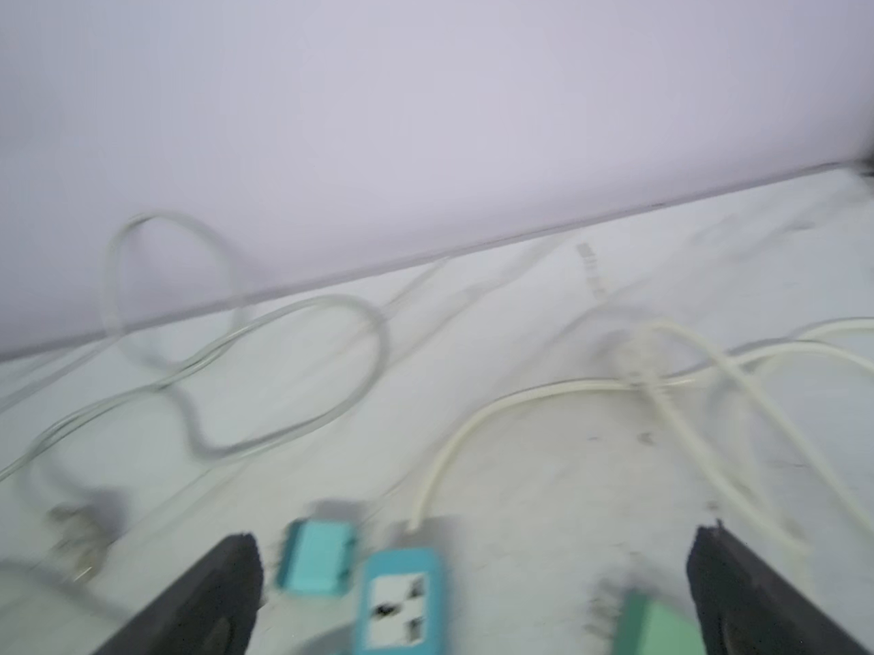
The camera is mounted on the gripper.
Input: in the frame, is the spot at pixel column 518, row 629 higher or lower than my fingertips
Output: lower
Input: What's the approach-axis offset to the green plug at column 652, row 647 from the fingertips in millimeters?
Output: approximately 75 mm
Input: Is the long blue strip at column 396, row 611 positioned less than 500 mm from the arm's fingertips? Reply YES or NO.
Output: YES
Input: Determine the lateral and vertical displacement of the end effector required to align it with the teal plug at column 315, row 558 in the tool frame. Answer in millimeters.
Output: left by 99 mm, down by 197 mm
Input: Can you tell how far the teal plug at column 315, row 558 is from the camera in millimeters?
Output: approximately 304 mm
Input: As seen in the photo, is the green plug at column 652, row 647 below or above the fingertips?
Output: below
